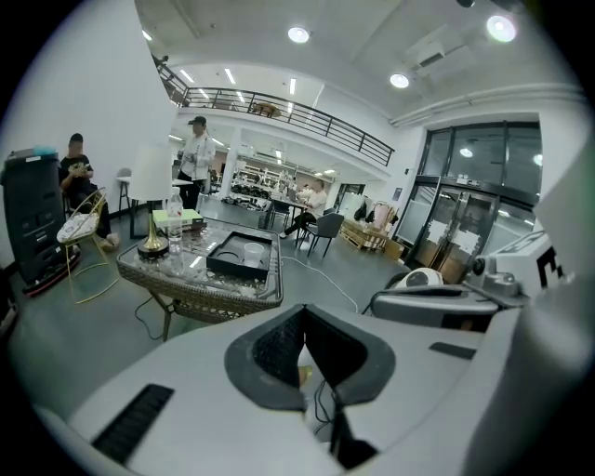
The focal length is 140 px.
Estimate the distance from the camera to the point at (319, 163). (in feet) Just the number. 16.1
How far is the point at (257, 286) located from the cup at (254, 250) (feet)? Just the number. 0.4
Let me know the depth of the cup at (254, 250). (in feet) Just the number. 1.6
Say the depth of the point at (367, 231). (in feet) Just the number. 11.2
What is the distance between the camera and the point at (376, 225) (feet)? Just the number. 13.0
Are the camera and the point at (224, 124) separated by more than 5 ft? yes
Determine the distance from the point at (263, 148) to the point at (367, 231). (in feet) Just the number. 14.1
